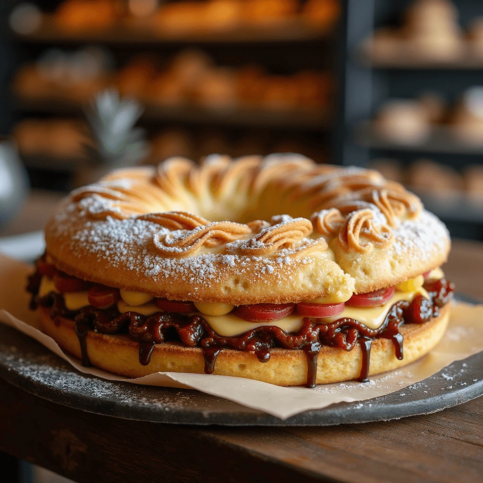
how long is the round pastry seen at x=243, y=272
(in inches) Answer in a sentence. The overall length of the round pastry seen at x=243, y=272 works out to 8.9 inches.
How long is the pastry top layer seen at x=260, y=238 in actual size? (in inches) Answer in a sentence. A ruler laid along the pastry top layer seen at x=260, y=238 would read about 8.8 inches.
